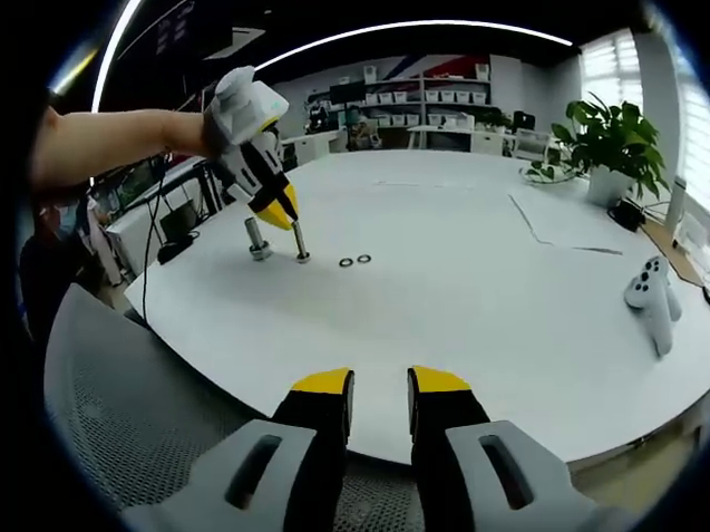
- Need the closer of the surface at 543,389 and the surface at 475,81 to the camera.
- the surface at 543,389
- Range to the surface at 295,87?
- 475.8 cm
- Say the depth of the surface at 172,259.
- 44.7 cm
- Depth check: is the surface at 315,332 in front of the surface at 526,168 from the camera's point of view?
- yes
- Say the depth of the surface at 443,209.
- 43.0 cm
